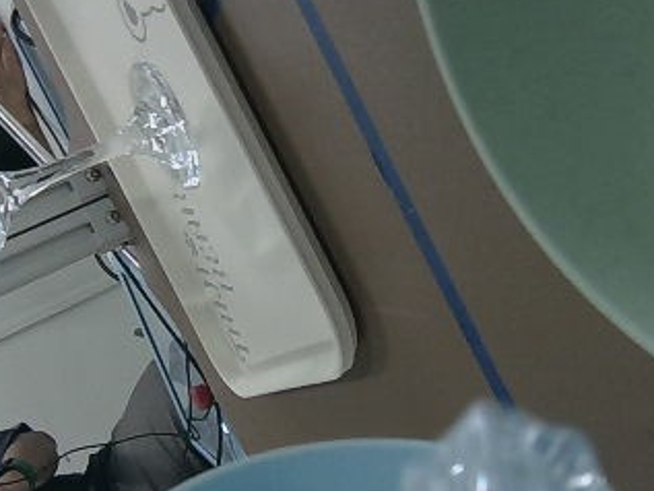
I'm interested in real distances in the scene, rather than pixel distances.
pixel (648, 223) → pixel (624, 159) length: 1.2 cm
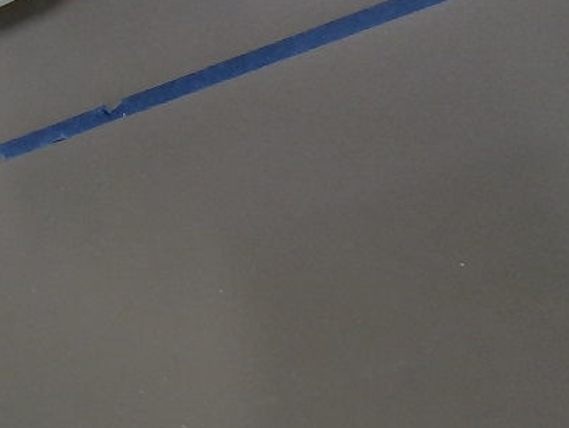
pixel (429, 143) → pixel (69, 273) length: 19.6 cm
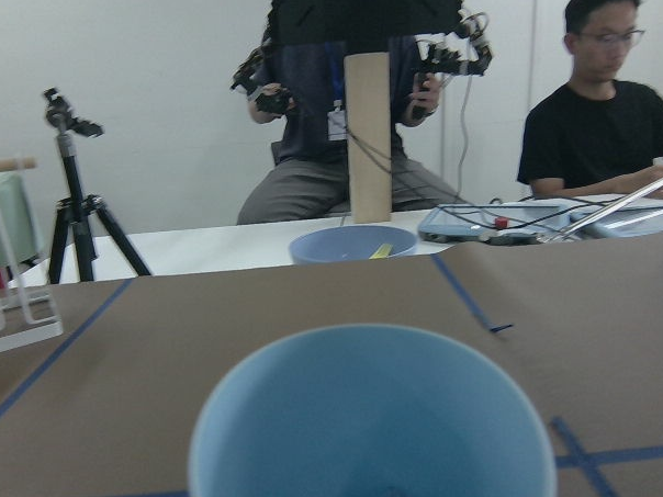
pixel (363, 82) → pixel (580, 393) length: 95.8 cm
